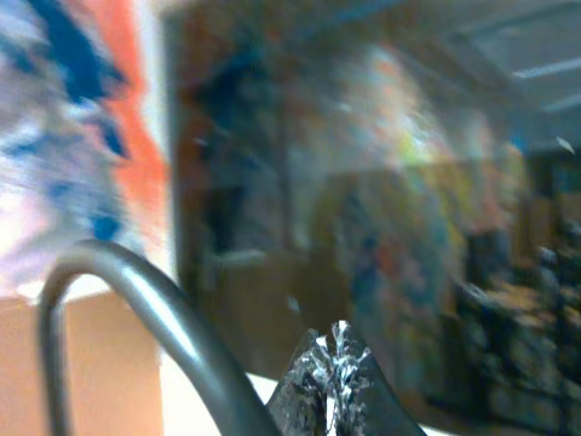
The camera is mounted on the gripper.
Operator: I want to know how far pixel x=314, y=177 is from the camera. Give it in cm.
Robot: 90 cm
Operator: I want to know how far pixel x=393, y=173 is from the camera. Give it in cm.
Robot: 77 cm
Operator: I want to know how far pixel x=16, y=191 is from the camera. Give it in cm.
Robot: 84 cm
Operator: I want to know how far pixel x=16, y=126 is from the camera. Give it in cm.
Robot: 84 cm
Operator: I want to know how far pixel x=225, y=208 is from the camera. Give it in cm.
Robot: 110 cm
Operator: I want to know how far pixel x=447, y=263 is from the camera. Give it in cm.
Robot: 72 cm
